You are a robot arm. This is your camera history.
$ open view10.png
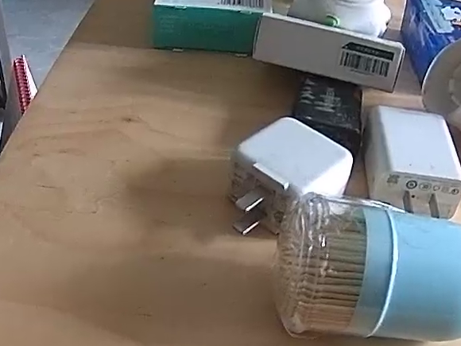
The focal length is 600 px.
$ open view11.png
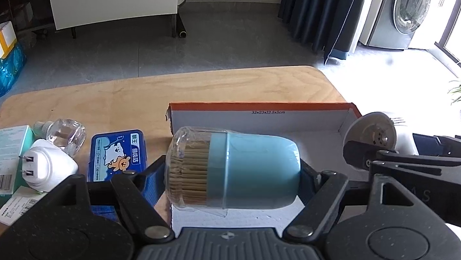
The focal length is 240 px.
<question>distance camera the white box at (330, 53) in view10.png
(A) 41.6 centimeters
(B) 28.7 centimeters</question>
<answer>B</answer>
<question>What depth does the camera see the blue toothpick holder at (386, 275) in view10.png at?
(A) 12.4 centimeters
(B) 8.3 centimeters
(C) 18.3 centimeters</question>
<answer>C</answer>
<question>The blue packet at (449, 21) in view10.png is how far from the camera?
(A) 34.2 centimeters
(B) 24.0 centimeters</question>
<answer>A</answer>
